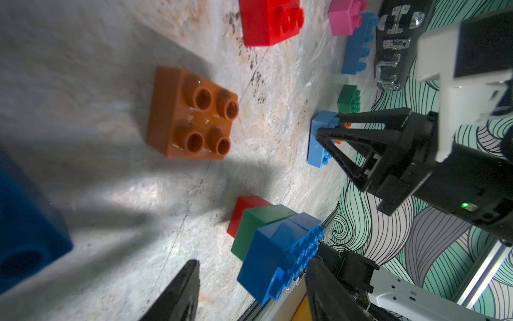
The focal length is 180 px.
- Give the along-axis distance from the fingertip plane to the brown square brick located at [191, 114]. Report lengths in cm. Answer in JSON.
- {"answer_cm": 1.2}
- What's the planar correction from the current tool axis to the brown square brick located at [191, 114]? Report lengths in cm. Answer in JSON. Positive means right and up.
- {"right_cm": -2.5, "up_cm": 7.2}
